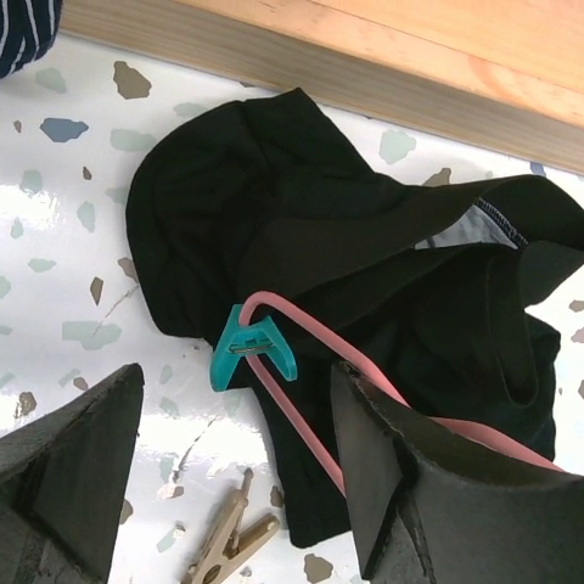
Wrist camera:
Looking at the picture, are the fingertips to the right or to the left of the brown clip at pixel (228, 548)?
Right
what move in the camera's directions, left/right, up/down and forward/back, gets the teal clip at pixel (260, 337) to where the brown clip at pixel (228, 548) is? Measure in mm. No need to be exact.
Left by 17 millimeters, down by 111 millimeters and forward by 63 millimeters
